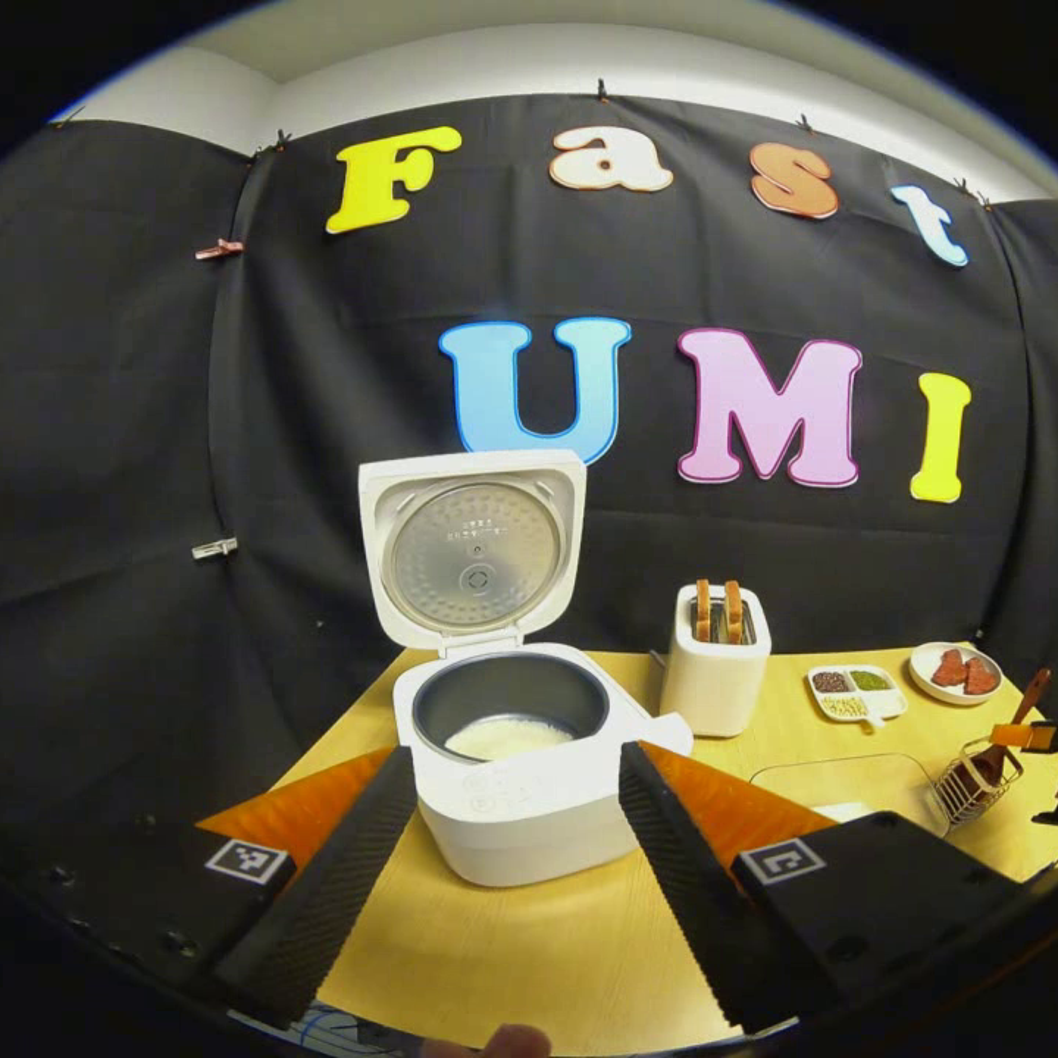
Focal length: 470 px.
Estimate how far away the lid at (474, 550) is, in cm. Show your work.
Actual span ≈ 23.6 cm
Edge pixels: (366, 557), (578, 544)
Apparent span = √((578 − 366)² + (557 − 544)²) = 212 px
Depth = focal length × actual span ÷ apparent span = 470 × 23.6 ÷ 212 = 52.3 cm
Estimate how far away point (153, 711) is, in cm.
66.2
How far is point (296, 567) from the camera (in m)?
0.918
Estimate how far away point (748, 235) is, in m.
0.602
